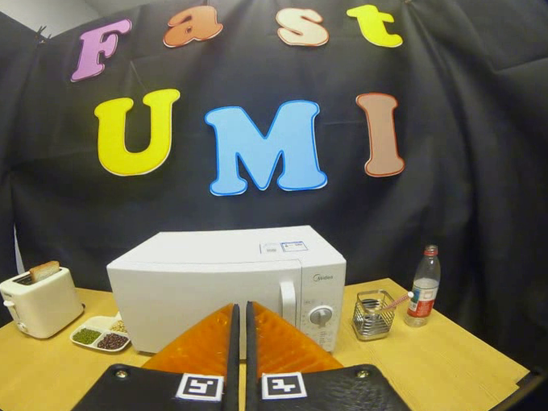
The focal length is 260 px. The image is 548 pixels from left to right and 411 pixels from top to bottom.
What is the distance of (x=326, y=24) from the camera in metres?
0.72

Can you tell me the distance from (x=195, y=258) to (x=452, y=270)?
2.720 ft

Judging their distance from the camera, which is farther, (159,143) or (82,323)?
(159,143)

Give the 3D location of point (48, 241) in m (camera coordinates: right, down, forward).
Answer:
(-0.812, 0.158, 0.694)

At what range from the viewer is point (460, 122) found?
67.8 cm

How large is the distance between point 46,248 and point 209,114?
2.685 feet

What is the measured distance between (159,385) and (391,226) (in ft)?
2.70

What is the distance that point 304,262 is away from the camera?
395mm

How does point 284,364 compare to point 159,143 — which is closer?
point 284,364

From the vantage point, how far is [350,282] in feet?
2.57

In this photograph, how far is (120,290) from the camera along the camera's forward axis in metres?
0.38

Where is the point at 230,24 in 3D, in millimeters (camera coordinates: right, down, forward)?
(-135, -734, 714)

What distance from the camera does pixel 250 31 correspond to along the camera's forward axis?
2.355 feet

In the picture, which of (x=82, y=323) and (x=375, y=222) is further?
(x=375, y=222)

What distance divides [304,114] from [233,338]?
760 millimetres

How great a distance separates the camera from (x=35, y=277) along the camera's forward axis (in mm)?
398

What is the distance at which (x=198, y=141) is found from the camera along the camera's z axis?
2.469ft

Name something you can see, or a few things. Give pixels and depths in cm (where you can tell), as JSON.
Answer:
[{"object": "white microwave", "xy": [224, 283], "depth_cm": 38.2}, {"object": "wire holder", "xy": [373, 315]}, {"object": "small divided dish", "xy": [100, 334], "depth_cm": 45.8}, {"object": "round knob", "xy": [321, 315], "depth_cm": 39.6}, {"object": "white toaster", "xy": [40, 300], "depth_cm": 38.0}, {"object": "wooden table", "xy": [450, 371]}]
